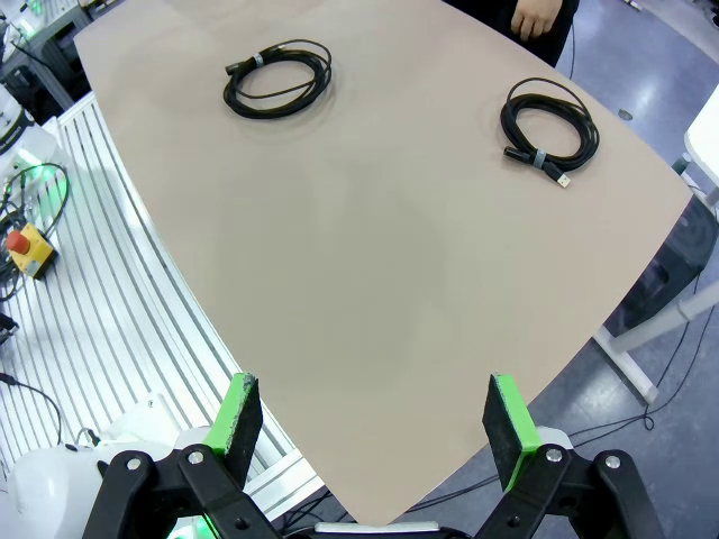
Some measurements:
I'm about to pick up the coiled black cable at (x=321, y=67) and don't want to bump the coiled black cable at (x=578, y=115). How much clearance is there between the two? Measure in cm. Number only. 23.4
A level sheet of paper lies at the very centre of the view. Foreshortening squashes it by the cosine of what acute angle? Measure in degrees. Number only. 23
